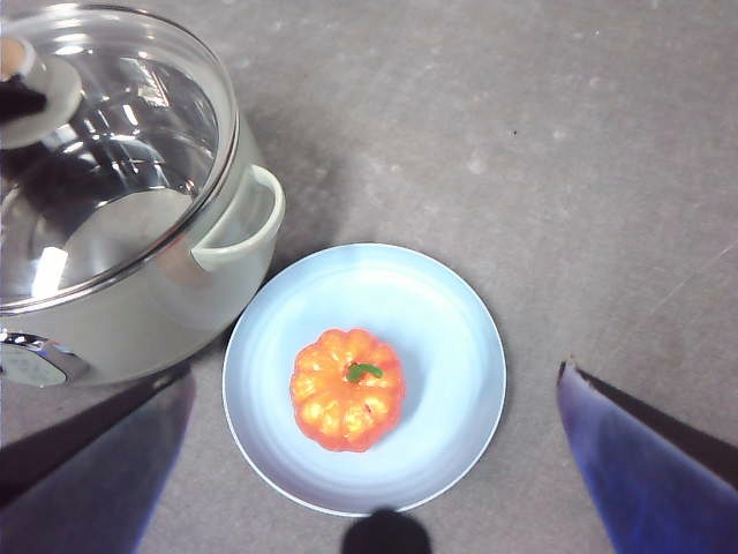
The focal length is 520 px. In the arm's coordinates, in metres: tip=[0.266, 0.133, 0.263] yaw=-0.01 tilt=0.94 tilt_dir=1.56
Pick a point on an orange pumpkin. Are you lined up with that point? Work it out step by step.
Orange pumpkin: pixel (347, 386)
Spot straight below the gripper: (373, 516)
Error right in the image ~ -0.018 m
Error up in the image ~ 0.069 m
Image right, in the arm's axes = (cos(yaw), sin(yaw)) = (cos(-0.01), sin(-0.01)) = (1.000, -0.010)
Image up, in the arm's axes = (-sin(yaw), cos(yaw)) = (0.010, 1.000)
Move = error right * image right + error up * image up = -0.018 * (1.000, -0.010) + 0.069 * (0.010, 1.000) = (-0.017, 0.069) m
Target = tip + move = (0.266, 0.133) + (-0.017, 0.069) = (0.249, 0.202) m
Distance to move = sqrt((-0.017)**2 + 0.069**2) = 0.071 m
Lined up (within 0.02 m)? 0.071 >= 0.02, so no
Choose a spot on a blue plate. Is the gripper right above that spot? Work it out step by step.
Blue plate: pixel (390, 291)
Spot straight below the gripper: (373, 516)
Error right in the image ~ 0.011 m
Error up in the image ~ 0.166 m
Image right, in the arm's axes = (cos(yaw), sin(yaw)) = (cos(-0.01), sin(-0.01)) = (1.000, -0.010)
Image up, in the arm's axes = (-sin(yaw), cos(yaw)) = (0.010, 1.000)
Move = error right * image right + error up * image up = 0.011 * (1.000, -0.010) + 0.166 * (0.010, 1.000) = (0.013, 0.166) m
Target = tip + move = (0.266, 0.133) + (0.013, 0.166) = (0.279, 0.299) m
Distance to move = sqrt(0.013**2 + 0.166**2) = 0.167 m
Lined up (within 0.02 m)? 0.167 >= 0.02, so no
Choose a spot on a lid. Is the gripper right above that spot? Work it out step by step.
Lid: pixel (117, 143)
Spot straight below the gripper: (373, 516)
Error right in the image ~ -0.222 m
Error up in the image ~ 0.282 m
Image right, in the arm's axes = (cos(yaw), sin(yaw)) = (cos(-0.01), sin(-0.01)) = (1.000, -0.010)
Image up, in the arm's axes = (-sin(yaw), cos(yaw)) = (0.010, 1.000)
Move = error right * image right + error up * image up = -0.222 * (1.000, -0.010) + 0.282 * (0.010, 1.000) = (-0.219, 0.284) m
Target = tip + move = (0.266, 0.133) + (-0.219, 0.284) = (0.047, 0.417) m
Distance to move = sqrt((-0.219)**2 + 0.284**2) = 0.359 m
Lined up (within 0.02 m)? 0.359 >= 0.02, so no
